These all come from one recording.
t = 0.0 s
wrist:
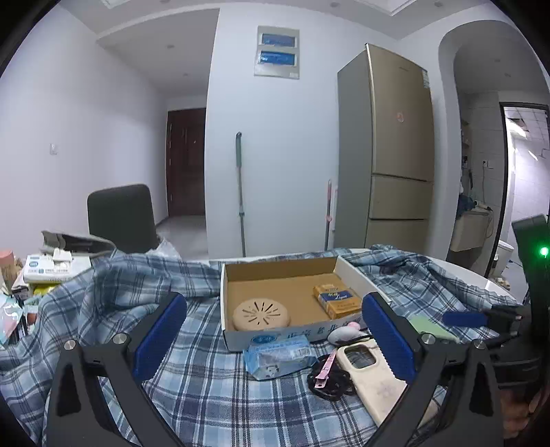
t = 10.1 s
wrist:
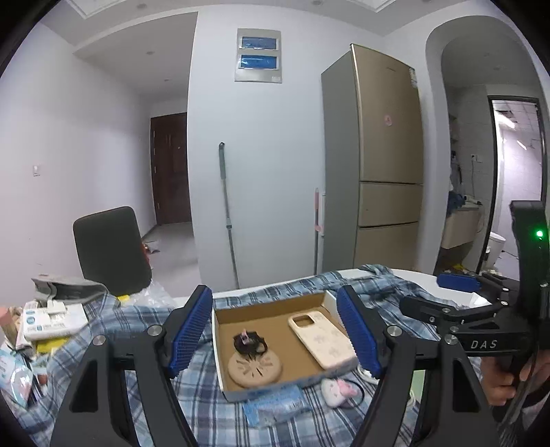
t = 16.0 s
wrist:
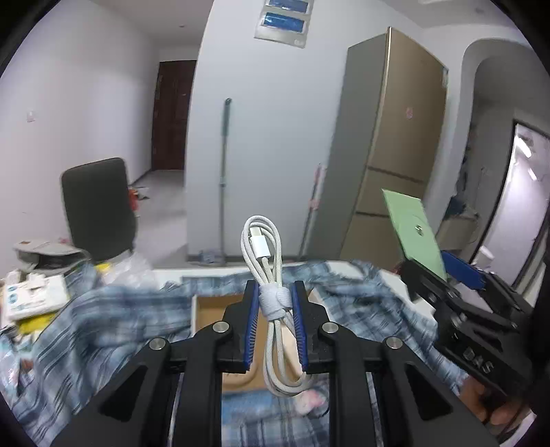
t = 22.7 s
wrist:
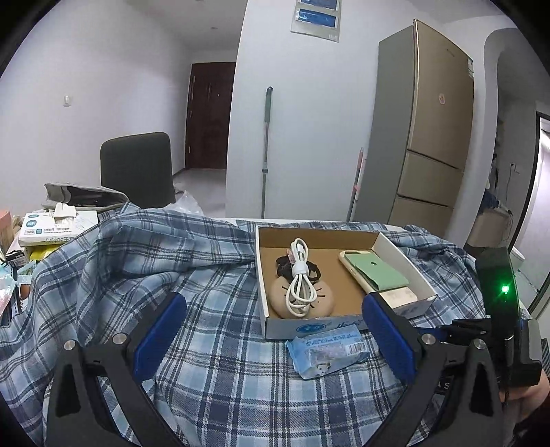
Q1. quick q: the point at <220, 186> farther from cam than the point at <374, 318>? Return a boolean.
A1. true

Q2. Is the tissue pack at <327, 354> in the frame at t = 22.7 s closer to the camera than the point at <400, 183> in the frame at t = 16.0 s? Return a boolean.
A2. true

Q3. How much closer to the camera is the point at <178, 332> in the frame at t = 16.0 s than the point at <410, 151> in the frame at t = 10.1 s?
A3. 0.692 metres

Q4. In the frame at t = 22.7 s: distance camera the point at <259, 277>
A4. ~0.230 metres

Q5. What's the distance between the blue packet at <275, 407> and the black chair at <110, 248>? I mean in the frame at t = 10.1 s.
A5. ~0.964 metres

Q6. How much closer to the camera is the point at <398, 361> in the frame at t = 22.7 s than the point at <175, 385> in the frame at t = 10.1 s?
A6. 0.170 metres

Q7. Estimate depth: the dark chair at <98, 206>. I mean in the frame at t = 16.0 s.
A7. ~0.695 metres

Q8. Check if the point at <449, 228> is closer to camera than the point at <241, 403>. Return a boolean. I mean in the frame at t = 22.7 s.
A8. false

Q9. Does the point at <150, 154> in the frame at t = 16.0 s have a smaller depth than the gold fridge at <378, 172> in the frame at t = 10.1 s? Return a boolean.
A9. false

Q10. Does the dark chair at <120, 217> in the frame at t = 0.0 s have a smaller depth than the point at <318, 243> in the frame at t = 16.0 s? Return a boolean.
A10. true

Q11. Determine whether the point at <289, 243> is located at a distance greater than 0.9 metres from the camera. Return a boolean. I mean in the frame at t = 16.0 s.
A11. true

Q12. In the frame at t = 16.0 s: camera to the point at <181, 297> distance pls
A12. ~0.357 metres

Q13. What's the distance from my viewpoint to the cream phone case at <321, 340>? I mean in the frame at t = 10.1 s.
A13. ~0.314 metres

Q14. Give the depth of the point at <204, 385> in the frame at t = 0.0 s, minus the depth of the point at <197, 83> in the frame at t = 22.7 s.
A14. -2.840 metres

